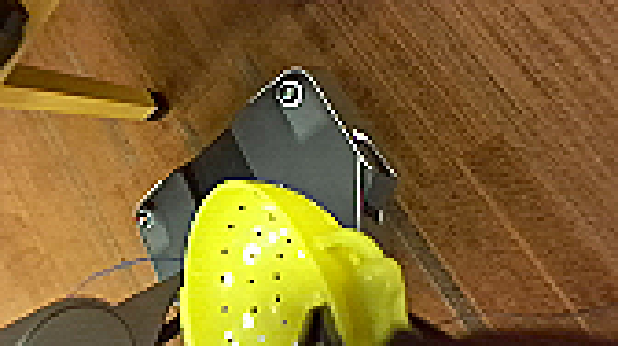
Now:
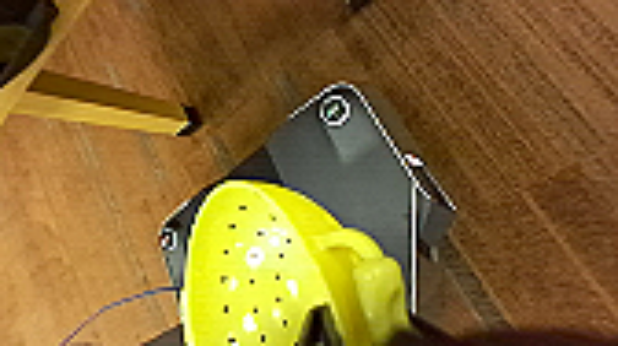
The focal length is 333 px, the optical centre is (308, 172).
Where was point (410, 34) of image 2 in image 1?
[359, 19]
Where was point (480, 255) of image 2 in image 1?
[423, 216]
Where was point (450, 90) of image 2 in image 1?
[396, 70]
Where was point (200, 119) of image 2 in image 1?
[167, 104]
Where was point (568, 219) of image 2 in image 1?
[494, 179]
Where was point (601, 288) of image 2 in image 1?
[519, 236]
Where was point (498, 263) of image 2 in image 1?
[439, 222]
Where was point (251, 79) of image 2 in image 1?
[215, 63]
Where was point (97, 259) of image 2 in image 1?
[74, 245]
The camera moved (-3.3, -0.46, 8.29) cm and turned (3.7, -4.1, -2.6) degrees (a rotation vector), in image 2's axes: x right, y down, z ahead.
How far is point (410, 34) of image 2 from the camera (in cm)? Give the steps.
In image 1: (359, 19)
Lens distortion: small
Without the rotation = (359, 19) rotated by (-3.7, 4.1, 2.6) degrees = (388, 45)
Parallax in x = 388 − 410 = -22 px
Pixels from centre = 388 − 308 = 80 px
Depth = (focal length × move right − pixels from centre × move ahead) ÷ parallax = (333 × (-3.3) − 80 × 8.29) ÷ (-22) = (-1098.9 − 663.2) ÷ (-22) = -1762.1 ÷ (-22) = 80.1 cm
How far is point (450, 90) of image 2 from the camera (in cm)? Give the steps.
In image 1: (396, 70)
Lens distortion: small
Without the rotation = (396, 70) rotated by (-3.7, 4.1, 2.6) degrees = (424, 96)
Parallax in x = 424 − 450 = -26 px
Pixels from centre = 424 − 308 = 116 px
Depth = (focal length × move right − pixels from centre × move ahead) ÷ parallax = (333 × (-3.3) − 116 × 8.29) ÷ (-26) = (-1098.9 − 961.64) ÷ (-26) = -2060.54 ÷ (-26) = 79.3 cm
